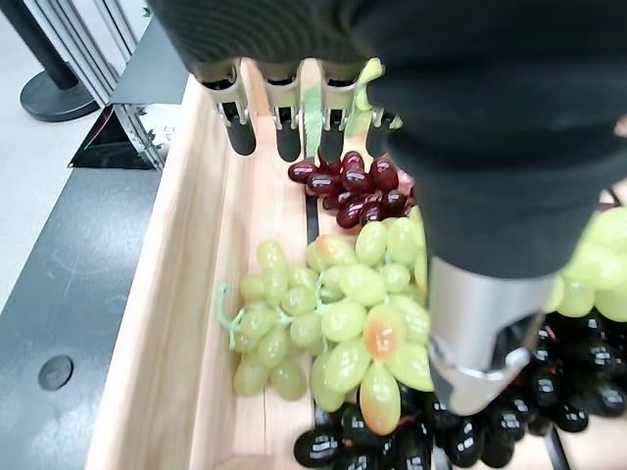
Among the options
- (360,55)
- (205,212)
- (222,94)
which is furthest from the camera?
(205,212)

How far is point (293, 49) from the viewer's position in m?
0.07

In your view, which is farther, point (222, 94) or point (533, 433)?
point (533, 433)

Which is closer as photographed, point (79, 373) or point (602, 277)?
point (602, 277)

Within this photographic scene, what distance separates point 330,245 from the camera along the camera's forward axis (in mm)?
213

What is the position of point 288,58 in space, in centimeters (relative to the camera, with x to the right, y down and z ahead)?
(-0.8, -4.8, 7.6)

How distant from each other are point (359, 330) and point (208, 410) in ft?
0.29

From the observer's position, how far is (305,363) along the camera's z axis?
0.20 m

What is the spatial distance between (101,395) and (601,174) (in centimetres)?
28.4

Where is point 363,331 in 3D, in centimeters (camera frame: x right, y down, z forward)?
(2.2, 4.0, 15.4)

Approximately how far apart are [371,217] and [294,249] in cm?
7.6

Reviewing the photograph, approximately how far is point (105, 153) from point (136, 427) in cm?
34.8

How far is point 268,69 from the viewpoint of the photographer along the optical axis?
0.11 m

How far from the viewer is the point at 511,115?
0.04 meters

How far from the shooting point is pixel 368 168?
0.915 ft

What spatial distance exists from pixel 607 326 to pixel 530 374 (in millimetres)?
49

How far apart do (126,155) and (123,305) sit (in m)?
0.18

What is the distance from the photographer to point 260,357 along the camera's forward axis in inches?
7.36

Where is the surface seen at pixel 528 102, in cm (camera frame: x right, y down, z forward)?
(2.8, -2.1, 4.2)

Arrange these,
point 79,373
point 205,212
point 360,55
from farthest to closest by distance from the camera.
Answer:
point 79,373 > point 205,212 > point 360,55

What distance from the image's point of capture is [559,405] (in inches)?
6.49

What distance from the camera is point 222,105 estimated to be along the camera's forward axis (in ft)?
0.41

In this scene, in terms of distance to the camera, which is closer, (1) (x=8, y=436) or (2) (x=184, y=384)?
(2) (x=184, y=384)
